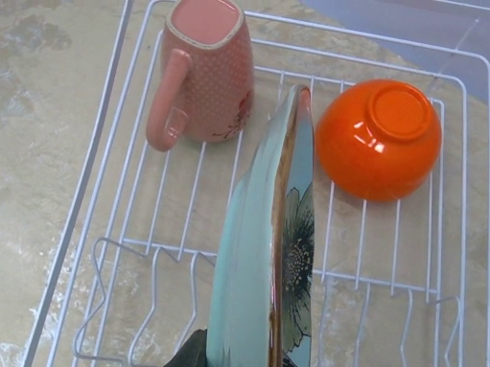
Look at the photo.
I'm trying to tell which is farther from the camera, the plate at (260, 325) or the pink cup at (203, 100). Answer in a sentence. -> Comparing the plate at (260, 325) with the pink cup at (203, 100), the object at greater depth is the pink cup.
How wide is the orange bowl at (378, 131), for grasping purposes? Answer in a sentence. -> Edge to edge, the orange bowl at (378, 131) spans 10.1cm.
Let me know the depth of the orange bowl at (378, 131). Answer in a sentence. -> By my estimate, the orange bowl at (378, 131) is 32.7cm from the camera.
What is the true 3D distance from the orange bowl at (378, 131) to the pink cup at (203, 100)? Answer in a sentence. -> The vector from the orange bowl at (378, 131) to the pink cup at (203, 100) has a length of 13.9cm.
